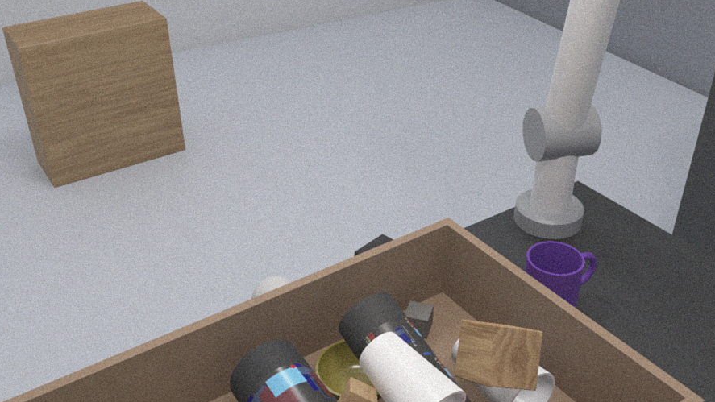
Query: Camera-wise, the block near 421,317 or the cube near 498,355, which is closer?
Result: the cube
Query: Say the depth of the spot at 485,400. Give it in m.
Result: approx. 0.93 m
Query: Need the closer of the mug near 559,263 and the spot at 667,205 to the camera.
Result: the mug near 559,263
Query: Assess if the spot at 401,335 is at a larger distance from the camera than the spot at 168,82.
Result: nope
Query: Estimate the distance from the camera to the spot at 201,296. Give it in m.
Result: approx. 2.24 m
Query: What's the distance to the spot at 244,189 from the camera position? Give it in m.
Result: approx. 2.73 m
